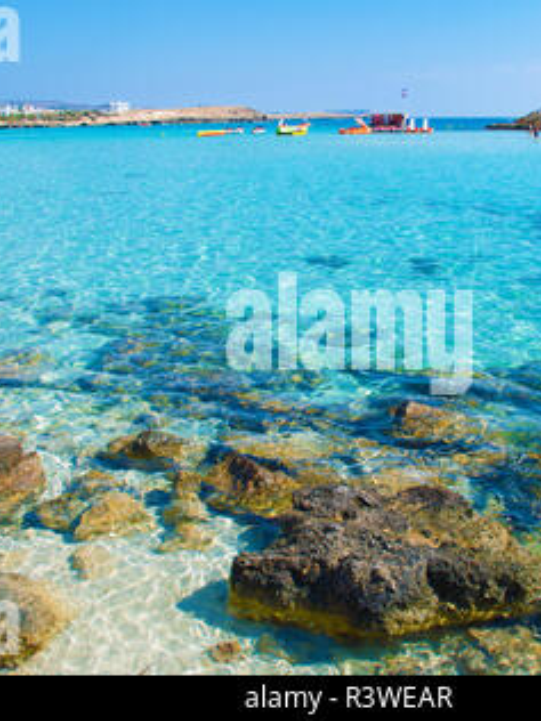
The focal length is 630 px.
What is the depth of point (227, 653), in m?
5.352
